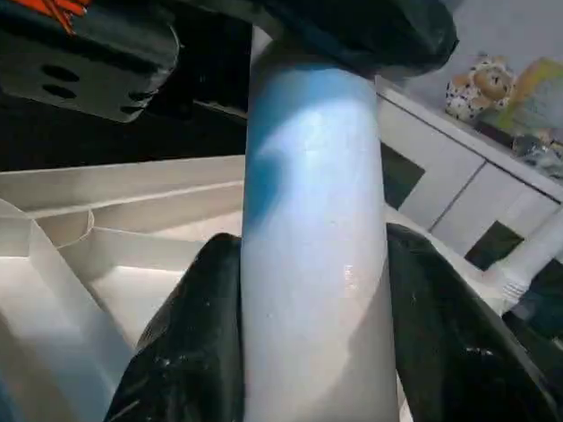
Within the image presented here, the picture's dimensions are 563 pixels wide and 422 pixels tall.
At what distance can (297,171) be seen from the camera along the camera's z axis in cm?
8.9

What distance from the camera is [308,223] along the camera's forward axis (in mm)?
85

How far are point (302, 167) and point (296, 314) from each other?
3.6 cm

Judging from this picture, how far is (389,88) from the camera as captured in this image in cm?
54.7

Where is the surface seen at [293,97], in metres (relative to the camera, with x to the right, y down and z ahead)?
(0.003, -0.031, 0.095)

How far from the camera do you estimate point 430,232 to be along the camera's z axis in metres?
0.52

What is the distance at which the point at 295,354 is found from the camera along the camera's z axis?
0.247 feet

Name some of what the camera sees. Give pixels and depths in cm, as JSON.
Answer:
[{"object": "white tube leg", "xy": [312, 248], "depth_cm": 8.4}]

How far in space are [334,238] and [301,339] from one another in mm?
25

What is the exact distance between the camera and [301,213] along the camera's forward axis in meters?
0.09

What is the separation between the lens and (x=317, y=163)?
8.9cm

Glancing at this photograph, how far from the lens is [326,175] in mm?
89

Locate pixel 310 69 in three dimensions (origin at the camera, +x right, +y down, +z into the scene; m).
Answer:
(0.008, -0.038, 0.095)
